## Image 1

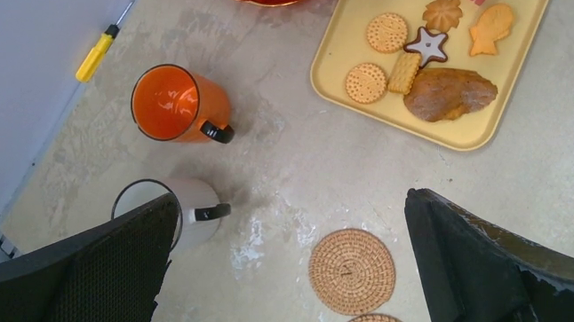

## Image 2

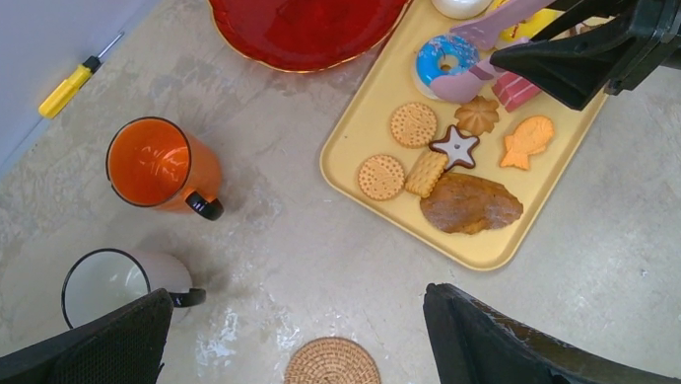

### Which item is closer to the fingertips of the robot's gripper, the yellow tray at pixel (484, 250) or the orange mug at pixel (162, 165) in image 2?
The yellow tray

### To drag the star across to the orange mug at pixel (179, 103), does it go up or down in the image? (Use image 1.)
Down

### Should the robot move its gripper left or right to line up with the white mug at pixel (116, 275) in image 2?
Left

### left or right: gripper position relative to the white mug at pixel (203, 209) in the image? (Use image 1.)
Right

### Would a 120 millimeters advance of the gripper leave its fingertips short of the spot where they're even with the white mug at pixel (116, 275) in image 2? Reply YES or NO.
YES

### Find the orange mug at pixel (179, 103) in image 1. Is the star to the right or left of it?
Right

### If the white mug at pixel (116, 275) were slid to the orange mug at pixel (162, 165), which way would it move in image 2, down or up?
Up

